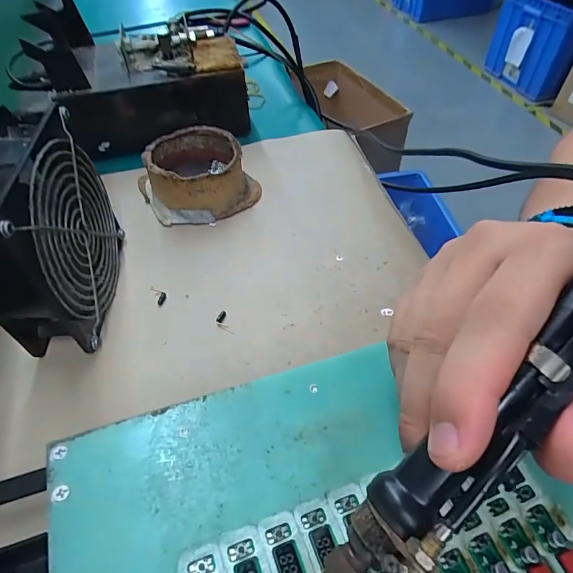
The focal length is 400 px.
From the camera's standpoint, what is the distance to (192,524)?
6.75 inches

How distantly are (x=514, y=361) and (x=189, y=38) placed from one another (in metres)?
0.429

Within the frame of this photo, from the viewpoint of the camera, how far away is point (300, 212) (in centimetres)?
36.7

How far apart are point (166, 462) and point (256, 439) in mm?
43

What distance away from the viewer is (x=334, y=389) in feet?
0.715

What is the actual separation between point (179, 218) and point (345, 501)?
0.259 meters

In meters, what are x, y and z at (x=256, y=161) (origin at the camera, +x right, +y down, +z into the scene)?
(-0.029, -0.123, 0.395)

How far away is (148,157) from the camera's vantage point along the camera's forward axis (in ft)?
1.137

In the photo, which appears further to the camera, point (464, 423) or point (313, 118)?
point (313, 118)

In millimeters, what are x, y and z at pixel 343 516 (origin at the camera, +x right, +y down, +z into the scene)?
(25, 102, 180)

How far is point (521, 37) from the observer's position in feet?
5.925

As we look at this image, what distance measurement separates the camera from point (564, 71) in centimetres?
179.4

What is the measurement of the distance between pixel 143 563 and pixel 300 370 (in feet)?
0.362

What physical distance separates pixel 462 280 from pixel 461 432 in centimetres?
6.2

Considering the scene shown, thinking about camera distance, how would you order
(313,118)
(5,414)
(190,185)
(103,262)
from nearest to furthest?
(5,414)
(103,262)
(190,185)
(313,118)

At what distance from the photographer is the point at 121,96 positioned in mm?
379

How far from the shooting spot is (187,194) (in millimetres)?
338

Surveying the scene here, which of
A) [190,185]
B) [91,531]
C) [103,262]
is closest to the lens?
[91,531]

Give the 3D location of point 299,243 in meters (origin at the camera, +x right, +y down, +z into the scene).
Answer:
(0.011, -0.036, 0.337)

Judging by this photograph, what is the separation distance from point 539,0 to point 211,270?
214.1cm

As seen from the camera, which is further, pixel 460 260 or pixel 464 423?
pixel 460 260

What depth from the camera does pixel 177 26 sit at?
40.9 centimetres

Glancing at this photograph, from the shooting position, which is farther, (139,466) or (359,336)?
(359,336)
